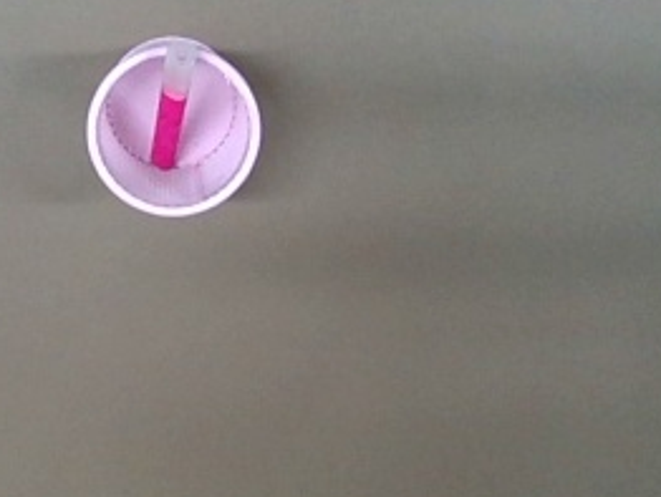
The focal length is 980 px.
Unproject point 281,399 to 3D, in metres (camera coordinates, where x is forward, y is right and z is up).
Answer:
(0.665, -0.035, -0.101)

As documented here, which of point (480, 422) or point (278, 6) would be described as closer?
point (278, 6)

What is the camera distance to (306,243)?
25.00 inches

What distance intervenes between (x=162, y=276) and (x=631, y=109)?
0.314 meters

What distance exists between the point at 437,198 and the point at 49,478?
1.053ft

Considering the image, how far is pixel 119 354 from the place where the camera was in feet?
2.085

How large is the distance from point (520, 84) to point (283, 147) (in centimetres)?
15.2

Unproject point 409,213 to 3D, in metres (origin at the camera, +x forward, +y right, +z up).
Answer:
(0.641, 0.049, 0.023)

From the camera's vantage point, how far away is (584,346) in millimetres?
690

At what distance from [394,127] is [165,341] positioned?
0.664ft

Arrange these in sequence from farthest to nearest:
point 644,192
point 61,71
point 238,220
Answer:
1. point 644,192
2. point 238,220
3. point 61,71

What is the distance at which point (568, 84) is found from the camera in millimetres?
635

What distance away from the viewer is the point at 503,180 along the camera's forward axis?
64.6cm

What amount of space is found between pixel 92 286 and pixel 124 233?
4.2 cm

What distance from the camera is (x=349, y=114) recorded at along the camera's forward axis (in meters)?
0.616

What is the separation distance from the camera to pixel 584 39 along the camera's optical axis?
62.8 centimetres

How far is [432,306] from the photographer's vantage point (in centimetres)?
66.3

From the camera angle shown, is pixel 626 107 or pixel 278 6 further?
pixel 626 107

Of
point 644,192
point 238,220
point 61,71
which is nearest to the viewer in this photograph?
point 61,71

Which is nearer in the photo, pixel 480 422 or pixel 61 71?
pixel 61 71

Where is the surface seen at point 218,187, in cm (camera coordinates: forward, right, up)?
(52.8, -6.2, 3.3)

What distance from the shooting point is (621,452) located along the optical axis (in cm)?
71.9

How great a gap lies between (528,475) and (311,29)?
346mm
